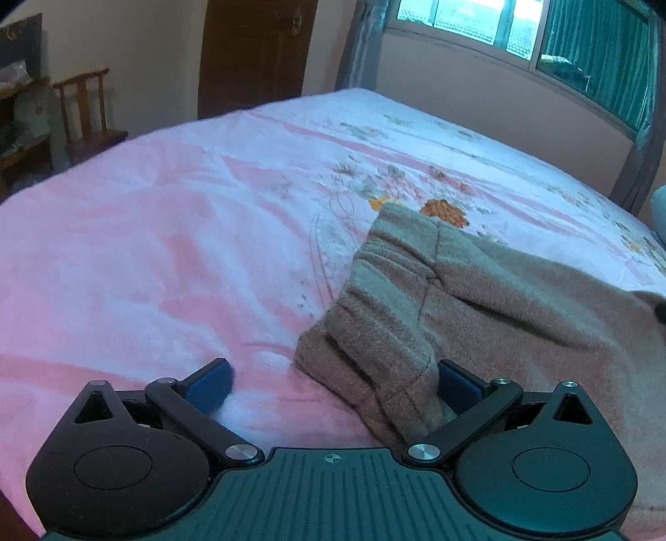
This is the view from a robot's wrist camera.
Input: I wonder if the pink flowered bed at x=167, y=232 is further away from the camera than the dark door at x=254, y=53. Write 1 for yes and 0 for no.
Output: 0
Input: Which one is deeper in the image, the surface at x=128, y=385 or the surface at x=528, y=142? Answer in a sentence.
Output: Ranking the surface at x=528, y=142 and the surface at x=128, y=385 by depth, the farther comes out as the surface at x=528, y=142.
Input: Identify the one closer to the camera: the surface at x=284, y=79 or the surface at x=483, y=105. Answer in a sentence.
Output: Depth-wise, of the surface at x=284, y=79 and the surface at x=483, y=105, the nearer is the surface at x=483, y=105.
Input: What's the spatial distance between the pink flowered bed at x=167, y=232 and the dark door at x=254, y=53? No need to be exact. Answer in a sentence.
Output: In the real scene, the pink flowered bed at x=167, y=232 and the dark door at x=254, y=53 are separated by 201 cm, point to point.
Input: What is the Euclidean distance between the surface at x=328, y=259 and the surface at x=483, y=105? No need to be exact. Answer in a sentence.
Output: Measured in 3D, the distance from the surface at x=328, y=259 to the surface at x=483, y=105 is 164 cm.
